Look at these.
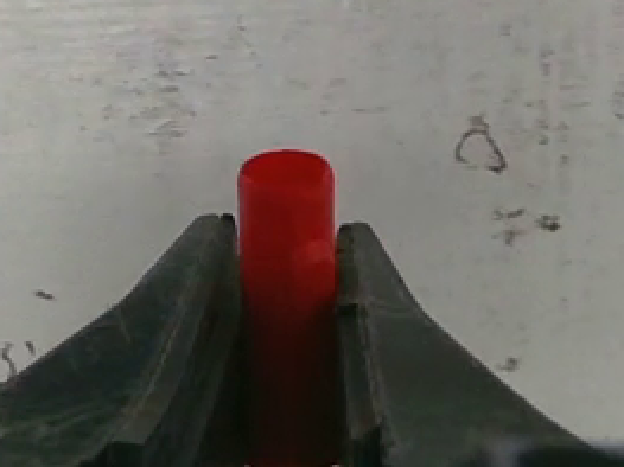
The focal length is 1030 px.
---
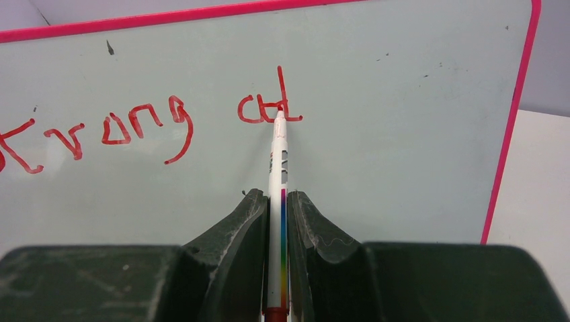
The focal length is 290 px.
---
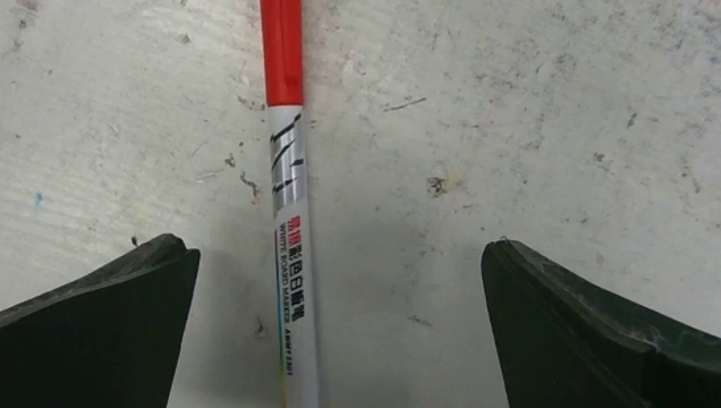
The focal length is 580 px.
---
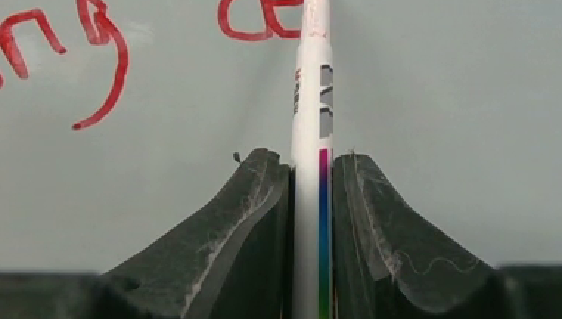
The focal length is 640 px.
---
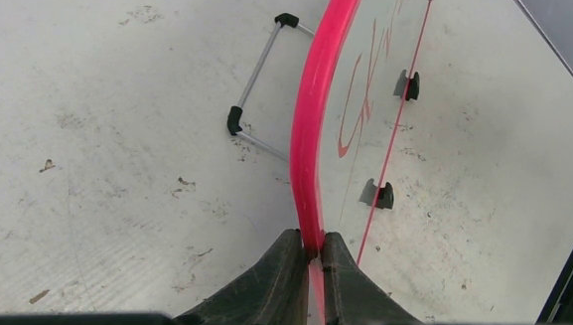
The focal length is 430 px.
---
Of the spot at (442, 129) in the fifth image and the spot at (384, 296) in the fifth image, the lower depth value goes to the spot at (384, 296) in the fifth image.
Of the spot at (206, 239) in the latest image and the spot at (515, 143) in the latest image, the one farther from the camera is the spot at (515, 143) in the latest image.
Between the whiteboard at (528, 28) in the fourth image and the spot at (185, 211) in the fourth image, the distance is 13.7 cm.
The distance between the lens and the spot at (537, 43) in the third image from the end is 17.4 cm.
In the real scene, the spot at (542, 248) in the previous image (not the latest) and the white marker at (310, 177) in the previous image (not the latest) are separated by 13.5 cm, point to point.
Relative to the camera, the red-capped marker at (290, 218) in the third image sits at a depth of 17.3 cm.
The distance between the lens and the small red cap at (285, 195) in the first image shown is 11.2 cm.
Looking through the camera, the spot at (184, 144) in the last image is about 36.7 cm away.
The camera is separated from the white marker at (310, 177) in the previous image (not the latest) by 13.5 cm.
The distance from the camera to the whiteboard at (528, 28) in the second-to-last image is 20.4 cm.
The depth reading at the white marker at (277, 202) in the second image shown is 13.3 cm.
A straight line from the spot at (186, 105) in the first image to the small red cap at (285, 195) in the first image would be 11.8 cm long.
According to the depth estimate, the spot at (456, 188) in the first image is 23.8 cm from the camera.
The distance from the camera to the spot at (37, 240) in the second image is 20.7 cm.
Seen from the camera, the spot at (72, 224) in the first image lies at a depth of 22.4 cm.
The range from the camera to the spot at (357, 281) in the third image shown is 17.8 cm.
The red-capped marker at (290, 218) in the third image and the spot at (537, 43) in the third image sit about 9.2 cm from each other.
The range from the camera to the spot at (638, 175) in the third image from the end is 18.0 cm.
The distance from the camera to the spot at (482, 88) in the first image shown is 23.6 cm.
